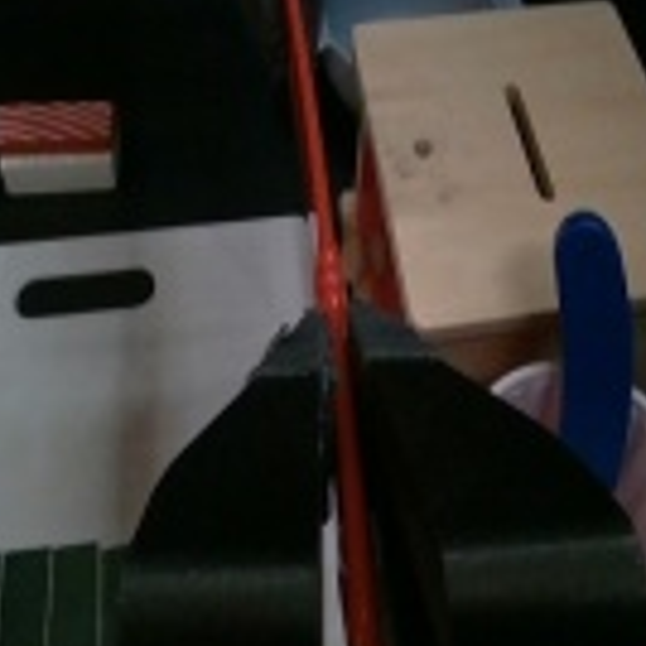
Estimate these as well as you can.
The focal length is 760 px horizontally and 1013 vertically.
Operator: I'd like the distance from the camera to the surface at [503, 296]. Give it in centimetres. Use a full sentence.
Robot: The camera is separated from the surface at [503, 296] by 28.4 cm.
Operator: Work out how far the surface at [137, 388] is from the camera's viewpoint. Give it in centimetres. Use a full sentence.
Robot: Relative to the camera, the surface at [137, 388] sits at a depth of 38.5 cm.
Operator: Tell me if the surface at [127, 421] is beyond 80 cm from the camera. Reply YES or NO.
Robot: NO
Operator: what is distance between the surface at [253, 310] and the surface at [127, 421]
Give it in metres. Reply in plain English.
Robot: Straight-line distance, the surface at [253, 310] to the surface at [127, 421]: 0.080 m.
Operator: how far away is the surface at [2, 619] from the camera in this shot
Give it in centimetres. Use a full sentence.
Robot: Seen from the camera, the surface at [2, 619] lies at a depth of 30.4 cm.
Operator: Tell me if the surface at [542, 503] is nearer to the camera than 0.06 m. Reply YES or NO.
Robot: NO
